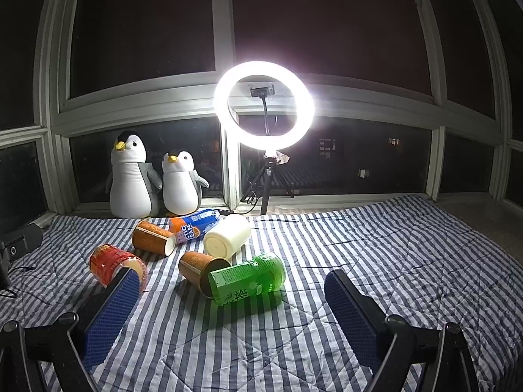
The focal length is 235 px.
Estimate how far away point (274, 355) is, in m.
0.269
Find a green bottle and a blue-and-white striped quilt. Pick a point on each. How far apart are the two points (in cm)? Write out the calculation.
Green bottle: pixel (248, 277), depth ≈ 36.5 cm
Blue-and-white striped quilt: pixel (362, 244), depth ≈ 51.7 cm
Difference across the image ≈ 30.3 cm
Depth difference = 51.7 - 36.5 = 15.2 cm
Total distance = sqrt(difference across the image^2 + depth difference^2) = sqrt(30.3^2 + 15.2^2) = 33.9 cm
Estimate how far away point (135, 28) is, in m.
0.633
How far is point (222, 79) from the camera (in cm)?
56.2
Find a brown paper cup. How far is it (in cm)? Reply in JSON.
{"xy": [199, 267], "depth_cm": 38.1}
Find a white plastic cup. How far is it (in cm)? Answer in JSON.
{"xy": [227, 236], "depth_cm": 48.3}
